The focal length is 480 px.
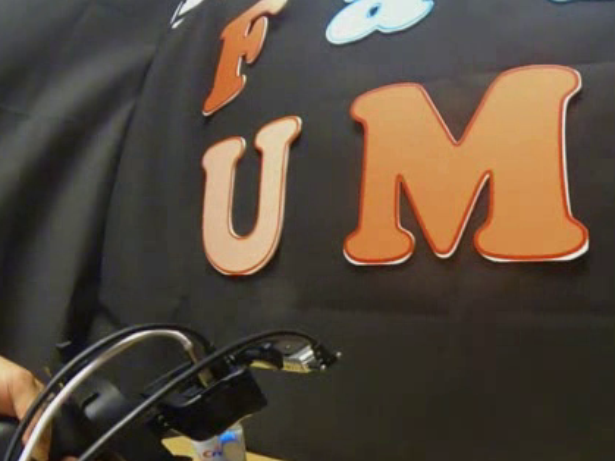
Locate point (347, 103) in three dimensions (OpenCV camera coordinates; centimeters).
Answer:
(5.4, -24.6, 79.5)

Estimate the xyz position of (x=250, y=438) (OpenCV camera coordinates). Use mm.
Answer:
(-149, 439, 852)

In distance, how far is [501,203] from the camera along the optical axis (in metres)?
0.575

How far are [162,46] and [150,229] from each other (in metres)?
0.686

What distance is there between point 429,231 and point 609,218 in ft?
0.819

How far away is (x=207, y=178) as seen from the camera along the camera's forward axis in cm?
103.5

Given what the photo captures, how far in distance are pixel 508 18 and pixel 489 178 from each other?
310mm

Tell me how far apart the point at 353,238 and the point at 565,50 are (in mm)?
449

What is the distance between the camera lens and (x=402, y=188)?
2.237 feet

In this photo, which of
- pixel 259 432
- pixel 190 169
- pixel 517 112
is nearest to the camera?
pixel 517 112

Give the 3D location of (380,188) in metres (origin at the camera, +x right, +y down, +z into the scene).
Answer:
(0.109, -0.071, 0.707)

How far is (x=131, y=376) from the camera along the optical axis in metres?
1.146

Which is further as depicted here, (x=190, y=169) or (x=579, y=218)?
(x=190, y=169)

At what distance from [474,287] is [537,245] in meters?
0.107

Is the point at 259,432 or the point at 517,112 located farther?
the point at 259,432

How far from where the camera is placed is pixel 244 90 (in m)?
1.017

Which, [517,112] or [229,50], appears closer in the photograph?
[517,112]

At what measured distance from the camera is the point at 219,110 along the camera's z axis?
3.499 ft

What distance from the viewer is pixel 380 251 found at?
69.2 cm

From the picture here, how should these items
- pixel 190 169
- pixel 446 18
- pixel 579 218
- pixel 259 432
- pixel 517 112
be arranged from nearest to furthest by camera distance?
pixel 579 218, pixel 517 112, pixel 446 18, pixel 259 432, pixel 190 169

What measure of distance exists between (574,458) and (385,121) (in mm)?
626

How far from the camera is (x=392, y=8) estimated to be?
79.1 cm

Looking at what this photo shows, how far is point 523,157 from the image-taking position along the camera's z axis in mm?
564
